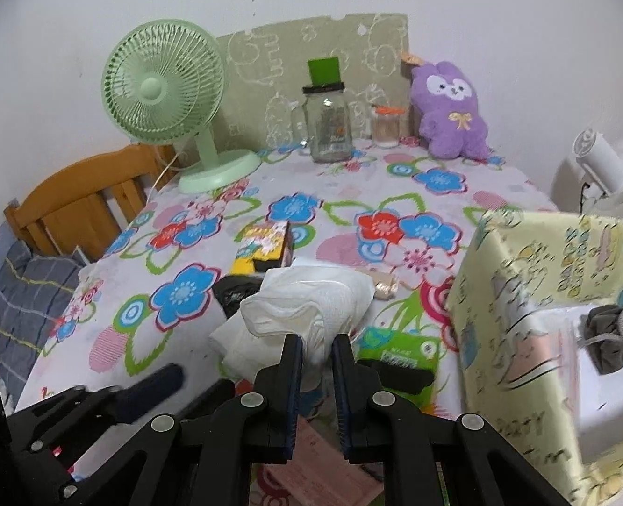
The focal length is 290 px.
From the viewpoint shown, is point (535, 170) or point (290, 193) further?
point (535, 170)

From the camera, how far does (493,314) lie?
118 mm

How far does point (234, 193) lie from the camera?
0.45m

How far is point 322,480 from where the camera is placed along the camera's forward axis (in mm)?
123

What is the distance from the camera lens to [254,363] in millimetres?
123

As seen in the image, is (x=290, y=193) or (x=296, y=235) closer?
(x=296, y=235)

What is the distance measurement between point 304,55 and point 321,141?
21.6cm

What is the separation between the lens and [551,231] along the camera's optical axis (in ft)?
0.44

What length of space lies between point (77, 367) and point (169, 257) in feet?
0.60

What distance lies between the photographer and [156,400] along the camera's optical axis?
0.440ft

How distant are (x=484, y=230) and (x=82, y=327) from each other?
0.40 m

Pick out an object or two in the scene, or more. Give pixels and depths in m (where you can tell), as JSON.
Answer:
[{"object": "counter", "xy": [341, 222], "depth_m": 0.332}, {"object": "yellow fabric bin", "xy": [551, 278], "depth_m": 0.152}, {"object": "green packet", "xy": [402, 348], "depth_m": 0.170}, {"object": "grey pouch", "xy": [612, 330]}, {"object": "tissue wad", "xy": [308, 306], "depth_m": 0.129}]

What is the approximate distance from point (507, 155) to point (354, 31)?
45.8cm

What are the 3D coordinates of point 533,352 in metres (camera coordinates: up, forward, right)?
(-0.035, 0.078, 0.082)

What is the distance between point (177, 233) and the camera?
0.38 meters

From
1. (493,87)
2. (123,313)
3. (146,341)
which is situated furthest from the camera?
(493,87)

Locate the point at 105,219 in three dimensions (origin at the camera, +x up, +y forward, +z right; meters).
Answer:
(0.112, 0.717, -0.632)

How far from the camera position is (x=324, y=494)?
116 millimetres
